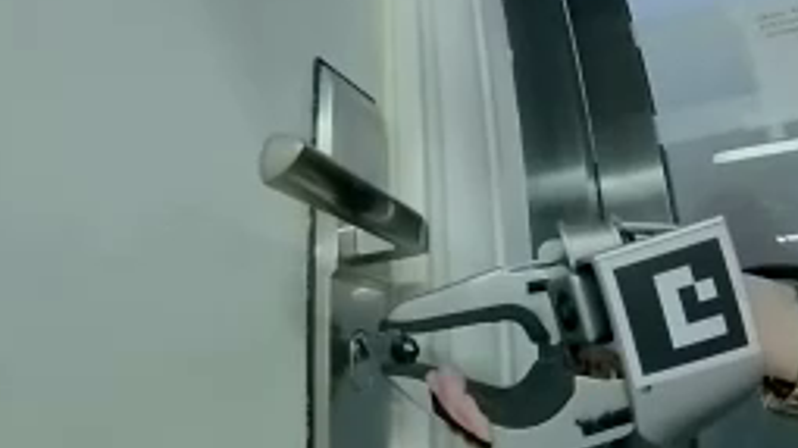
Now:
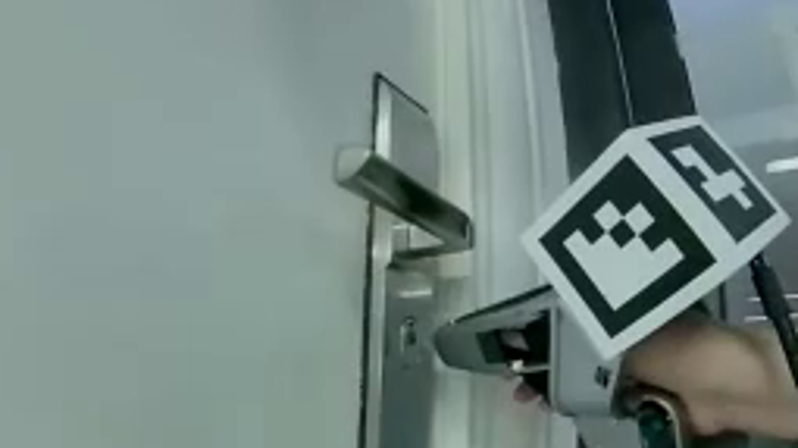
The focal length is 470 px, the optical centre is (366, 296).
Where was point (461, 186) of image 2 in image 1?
[413, 181]
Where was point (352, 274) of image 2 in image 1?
[293, 278]
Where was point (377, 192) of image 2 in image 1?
[311, 190]
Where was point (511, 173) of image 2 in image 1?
[466, 169]
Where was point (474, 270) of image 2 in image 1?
[429, 274]
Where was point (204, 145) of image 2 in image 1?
[122, 139]
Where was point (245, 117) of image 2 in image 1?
[170, 107]
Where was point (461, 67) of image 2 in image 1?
[412, 54]
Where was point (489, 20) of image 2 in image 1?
[441, 6]
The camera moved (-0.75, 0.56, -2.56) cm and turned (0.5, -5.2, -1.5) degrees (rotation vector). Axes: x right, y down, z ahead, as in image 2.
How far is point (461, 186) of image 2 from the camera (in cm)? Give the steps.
Match in image 1: (413, 181)
Lens distortion: small
With the camera's turn undone = (413, 181) rotated by (-0.5, 5.2, 1.5) degrees = (459, 186)
Shift in x = 459 - 461 = -2 px, too small to triangulate
Depth ~ 38.9 cm
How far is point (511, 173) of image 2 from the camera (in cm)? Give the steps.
Match in image 1: (466, 169)
Lens distortion: small
With the camera's turn undone = (466, 169) rotated by (-0.5, 5.2, 1.5) degrees = (515, 174)
Shift in x = 515 - 511 = 4 px, too small to triangulate
Depth ~ 42.5 cm
